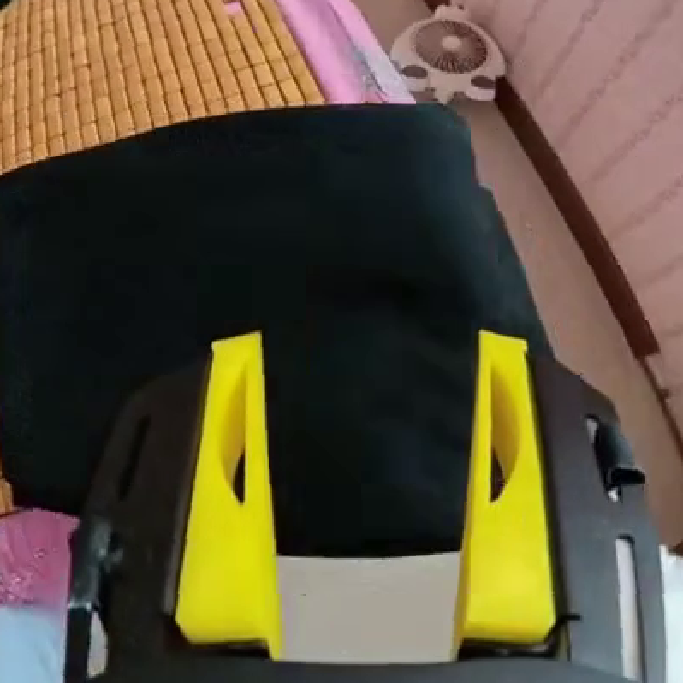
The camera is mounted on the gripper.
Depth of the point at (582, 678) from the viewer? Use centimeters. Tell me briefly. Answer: Depth: 4 cm.
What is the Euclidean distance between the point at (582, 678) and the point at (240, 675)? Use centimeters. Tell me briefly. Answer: Estimated: 4 cm.
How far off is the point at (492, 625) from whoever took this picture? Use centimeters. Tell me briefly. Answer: It's roughly 6 cm from the lens.
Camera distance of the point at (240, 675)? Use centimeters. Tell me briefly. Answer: It's 5 cm away.
